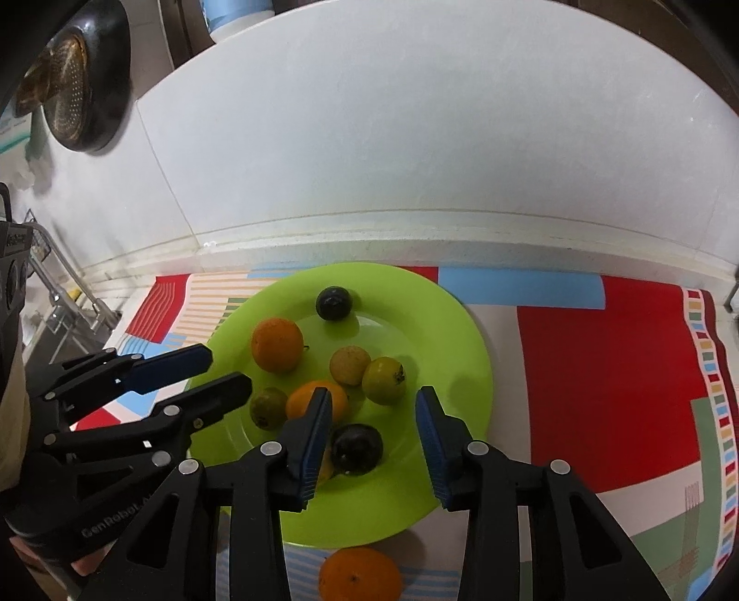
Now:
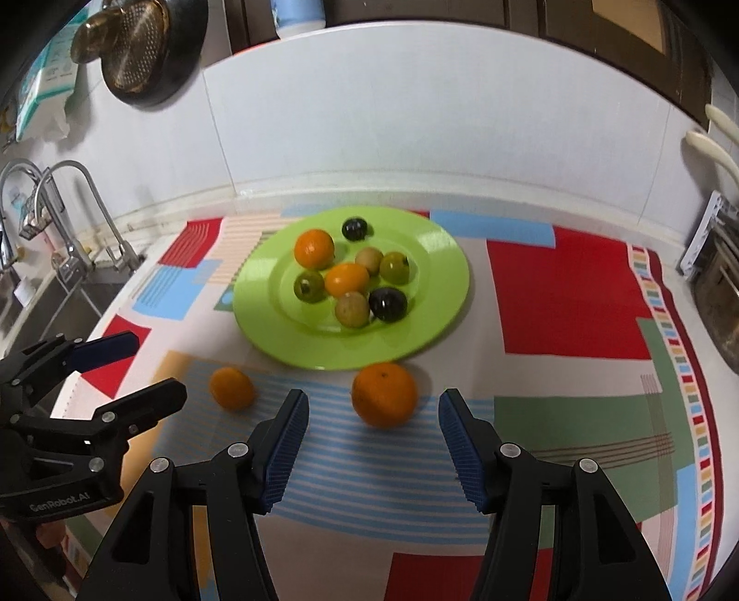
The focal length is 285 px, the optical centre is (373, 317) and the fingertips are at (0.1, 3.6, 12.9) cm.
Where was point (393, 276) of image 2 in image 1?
[380, 397]
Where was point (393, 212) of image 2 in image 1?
[387, 273]
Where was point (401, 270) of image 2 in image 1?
[391, 388]
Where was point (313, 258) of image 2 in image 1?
[274, 361]
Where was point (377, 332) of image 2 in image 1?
[354, 487]
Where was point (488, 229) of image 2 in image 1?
[520, 290]
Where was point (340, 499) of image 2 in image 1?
out of view
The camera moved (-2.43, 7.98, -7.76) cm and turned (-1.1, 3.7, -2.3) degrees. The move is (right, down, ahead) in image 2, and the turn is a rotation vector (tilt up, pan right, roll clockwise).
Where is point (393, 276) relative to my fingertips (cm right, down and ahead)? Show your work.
Match in image 1: (380, 397)
Lens distortion: small
Without the rotation = (380, 397) rotated by (1.1, -3.7, 2.3) degrees = (359, 391)
Shift in y = 391 − 276 = 115 px
Pixels from centre = 391 − 317 = 74 px
Depth = (focal length × move down − pixels from centre × move ahead) ÷ shift = (285 × 7.98 − 74 × (-7.76)) ÷ 115 = (2274.3 − (-574.24)) ÷ 115 = 2848.54 ÷ 115 = 24.8 cm
Right of the camera = (x − centre x) × depth ÷ focal length = (393 − 373) × 24.8 ÷ 285 = 1.7 cm
Down from the camera = (y − centre y) × depth ÷ focal length = (276 − 317) × 24.8 ÷ 285 = -3.6 cm
Offset = (right, down, depth) − fingertips = (1.7, -3.6, 24.8) − (0.1, 3.6, 12.9) = (1.6, -7.2, 11.9) cm
Between the fingers? no
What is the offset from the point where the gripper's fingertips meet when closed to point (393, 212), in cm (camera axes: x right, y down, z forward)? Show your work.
Match in image 1: (387, 273)
Lens distortion: too large to triangulate
Estimated depth ≈ 31.2 cm
Right of the camera ≈ 2.3 cm
Down from the camera ≈ -12.1 cm
Offset = (right, down, depth) − fingertips = (2.3, -12.1, 31.2) − (0.1, 3.6, 12.9) = (2.2, -15.7, 18.3) cm
Between the fingers? no
